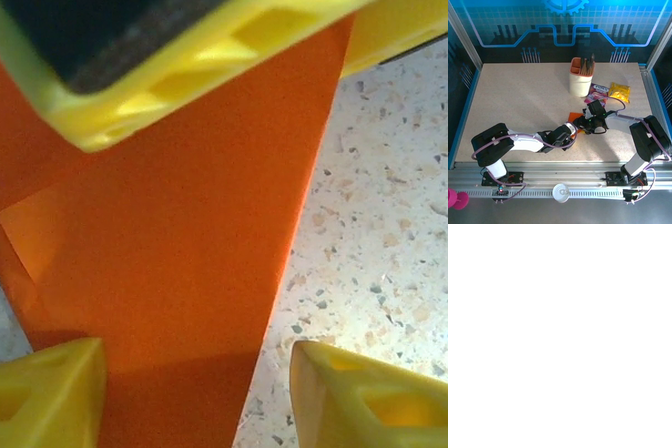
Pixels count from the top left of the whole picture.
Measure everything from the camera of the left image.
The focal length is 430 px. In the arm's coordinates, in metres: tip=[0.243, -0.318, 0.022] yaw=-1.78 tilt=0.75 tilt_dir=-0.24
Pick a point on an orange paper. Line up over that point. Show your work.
Orange paper: at (171, 241)
Going straight down, the gripper lands at: (196, 361)
Gap right in the picture ≈ -0.007 m
Gap up in the picture ≈ 0.028 m
Picture right, in the arm's axes = (cos(yaw), sin(yaw)) = (cos(-1.78), sin(-1.78)) = (-0.208, -0.978)
Picture up, in the arm's axes = (-sin(yaw), cos(yaw)) = (0.978, -0.208)
Move = gap right × picture right + gap up × picture up = -0.007 × (-0.208, -0.978) + 0.028 × (0.978, -0.208) = (0.029, 0.001) m
Goal = tip + move = (0.243, -0.318) + (0.029, 0.001) = (0.272, -0.317) m
Distance to move = √(0.029² + 0.001²) = 0.029 m
Lined up already (within 0.02 m)? 0.029 ≥ 0.02, so no
